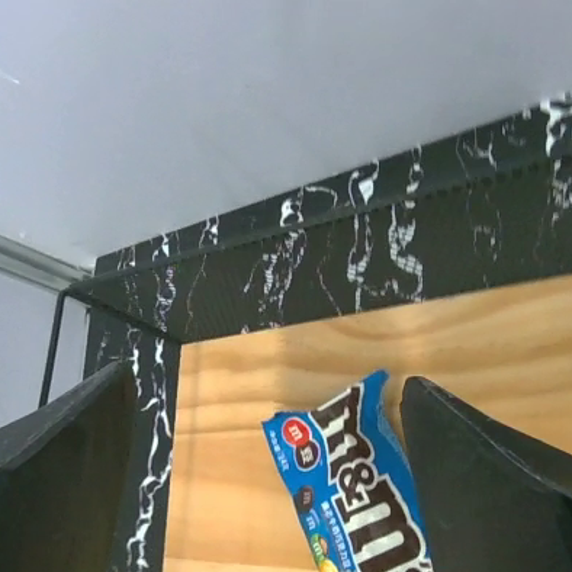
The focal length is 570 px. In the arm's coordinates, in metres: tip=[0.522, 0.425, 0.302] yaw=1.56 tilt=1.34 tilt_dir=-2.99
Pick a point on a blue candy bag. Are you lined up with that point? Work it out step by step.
Blue candy bag: at (338, 455)
Spot straight below the gripper: (419, 456)
Offset right in the image ~ -0.025 m
Offset up in the image ~ 0.000 m
Image right, in the arm's axes = (cos(yaw), sin(yaw)) = (cos(1.56), sin(1.56)) = (0.011, 1.000)
Image up, in the arm's axes = (-sin(yaw), cos(yaw)) = (-1.000, 0.011)
Move = offset right * image right + offset up * image up = -0.025 * (0.011, 1.000) + 0.000 * (-1.000, 0.011) = (0.000, -0.025) m
Goal = tip + move = (0.522, 0.425) + (0.000, -0.025) = (0.522, 0.400) m
Distance to move = sqrt(0.000**2 + (-0.025)**2) = 0.025 m
Lined up (within 0.02 m)? 0.025 >= 0.02, so no
